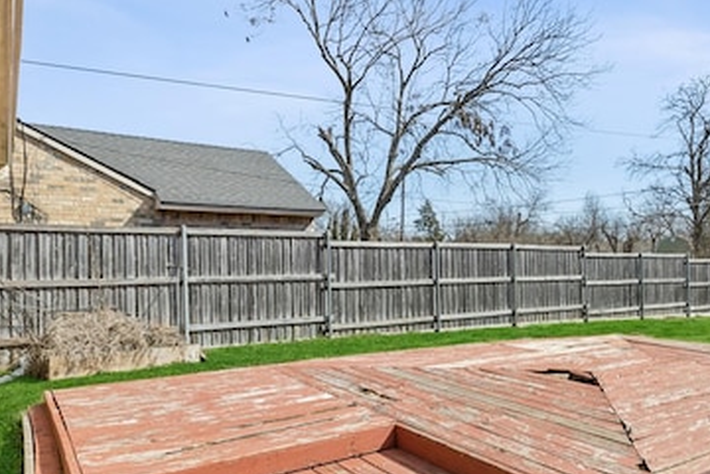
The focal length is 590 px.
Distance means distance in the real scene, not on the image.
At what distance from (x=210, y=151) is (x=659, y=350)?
13.3 meters

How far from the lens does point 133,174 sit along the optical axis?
13978 mm

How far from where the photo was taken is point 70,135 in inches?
601

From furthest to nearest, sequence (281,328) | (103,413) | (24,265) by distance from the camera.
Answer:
1. (281,328)
2. (24,265)
3. (103,413)

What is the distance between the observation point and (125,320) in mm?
6923

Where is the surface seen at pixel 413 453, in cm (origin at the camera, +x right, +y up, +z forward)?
(32, -114, 307)

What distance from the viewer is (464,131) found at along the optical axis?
49.1ft

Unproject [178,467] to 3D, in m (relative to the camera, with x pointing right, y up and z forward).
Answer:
(-0.75, -1.02, 2.75)

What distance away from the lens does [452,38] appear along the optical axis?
14.6m

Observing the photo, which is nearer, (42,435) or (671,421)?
(671,421)

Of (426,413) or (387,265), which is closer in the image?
(426,413)

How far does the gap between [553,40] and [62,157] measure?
441 inches

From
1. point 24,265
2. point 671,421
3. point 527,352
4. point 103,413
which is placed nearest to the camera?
point 671,421

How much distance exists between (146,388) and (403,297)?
5482 millimetres

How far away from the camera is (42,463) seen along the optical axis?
339cm

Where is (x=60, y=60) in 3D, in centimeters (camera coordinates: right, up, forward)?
(-549, 337, 1276)

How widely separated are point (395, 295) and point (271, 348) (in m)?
2.56

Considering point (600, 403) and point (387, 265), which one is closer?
point (600, 403)

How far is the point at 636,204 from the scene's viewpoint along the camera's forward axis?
24041mm

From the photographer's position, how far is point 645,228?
26590mm

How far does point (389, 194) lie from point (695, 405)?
12490 millimetres

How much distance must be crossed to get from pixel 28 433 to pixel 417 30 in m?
12.9

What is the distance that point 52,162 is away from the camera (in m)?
13.3
